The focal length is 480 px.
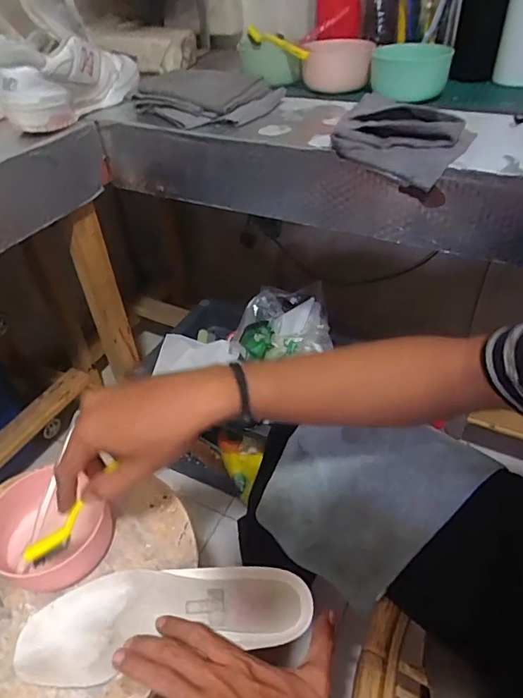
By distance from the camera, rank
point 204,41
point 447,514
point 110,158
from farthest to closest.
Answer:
point 204,41
point 110,158
point 447,514

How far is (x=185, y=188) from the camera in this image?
27.51 inches

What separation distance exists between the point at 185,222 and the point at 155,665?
1.016 meters

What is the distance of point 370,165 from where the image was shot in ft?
1.774

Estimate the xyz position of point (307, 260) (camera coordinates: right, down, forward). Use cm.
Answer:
(12.3, -23.6, 129.6)

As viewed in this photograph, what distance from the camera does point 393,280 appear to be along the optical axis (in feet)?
3.860

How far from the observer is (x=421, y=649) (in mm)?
500

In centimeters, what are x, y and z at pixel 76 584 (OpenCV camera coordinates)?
(-17.5, 22.4, 46.0)

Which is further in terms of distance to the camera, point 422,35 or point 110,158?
point 110,158

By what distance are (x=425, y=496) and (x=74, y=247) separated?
63.7cm

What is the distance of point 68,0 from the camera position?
26.15 inches

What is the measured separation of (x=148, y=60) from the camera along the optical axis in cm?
89.5

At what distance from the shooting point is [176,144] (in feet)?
2.180

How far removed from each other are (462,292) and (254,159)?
0.745 m

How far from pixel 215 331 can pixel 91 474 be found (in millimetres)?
741

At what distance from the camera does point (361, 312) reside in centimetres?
128.7

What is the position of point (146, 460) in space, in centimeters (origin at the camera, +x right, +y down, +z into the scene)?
(-8.5, 8.2, 36.0)

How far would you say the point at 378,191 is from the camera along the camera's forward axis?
1.834 ft

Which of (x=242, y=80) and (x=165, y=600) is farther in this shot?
(x=242, y=80)

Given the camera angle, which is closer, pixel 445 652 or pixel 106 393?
pixel 106 393

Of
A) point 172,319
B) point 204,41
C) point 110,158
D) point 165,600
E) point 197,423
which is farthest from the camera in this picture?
point 172,319

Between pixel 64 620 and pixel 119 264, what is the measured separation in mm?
1072

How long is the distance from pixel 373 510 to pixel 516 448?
0.180 meters
